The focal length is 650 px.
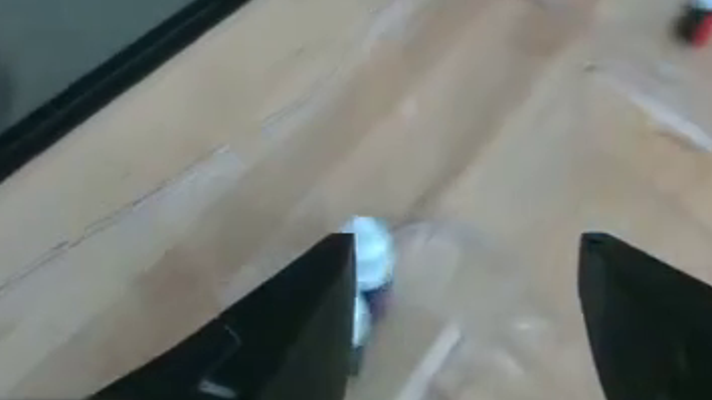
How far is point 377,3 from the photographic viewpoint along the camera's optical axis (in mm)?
322

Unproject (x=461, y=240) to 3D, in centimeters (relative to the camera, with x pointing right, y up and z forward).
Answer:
(4.0, -1.5, 24.7)

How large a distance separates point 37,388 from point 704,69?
30.5cm

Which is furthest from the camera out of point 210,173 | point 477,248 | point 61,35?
point 61,35

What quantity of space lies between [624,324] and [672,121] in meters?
0.22

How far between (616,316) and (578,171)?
18.3 cm

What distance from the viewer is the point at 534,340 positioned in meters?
0.23

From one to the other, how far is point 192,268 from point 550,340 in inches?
5.08

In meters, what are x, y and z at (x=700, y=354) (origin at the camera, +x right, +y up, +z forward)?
(0.039, -0.017, 0.071)

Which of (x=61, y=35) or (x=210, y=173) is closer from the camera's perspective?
(x=210, y=173)

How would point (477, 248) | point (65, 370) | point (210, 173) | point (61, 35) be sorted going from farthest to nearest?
point (61, 35), point (210, 173), point (477, 248), point (65, 370)

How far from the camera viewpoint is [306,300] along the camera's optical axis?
0.08m

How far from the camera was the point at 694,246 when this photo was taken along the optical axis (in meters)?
0.24

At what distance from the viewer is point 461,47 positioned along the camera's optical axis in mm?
305

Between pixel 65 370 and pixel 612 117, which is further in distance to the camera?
pixel 612 117

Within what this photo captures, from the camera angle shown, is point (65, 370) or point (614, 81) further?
point (614, 81)

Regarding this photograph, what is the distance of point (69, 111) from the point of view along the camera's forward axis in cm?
28.2

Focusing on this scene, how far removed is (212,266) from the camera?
0.24 meters

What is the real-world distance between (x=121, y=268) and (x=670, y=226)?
20.8cm

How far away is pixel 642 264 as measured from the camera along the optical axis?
0.09 m

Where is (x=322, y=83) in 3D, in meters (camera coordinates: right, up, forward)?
(-0.014, 0.052, 0.292)

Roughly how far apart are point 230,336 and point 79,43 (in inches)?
61.14

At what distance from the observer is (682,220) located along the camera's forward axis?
0.25 metres
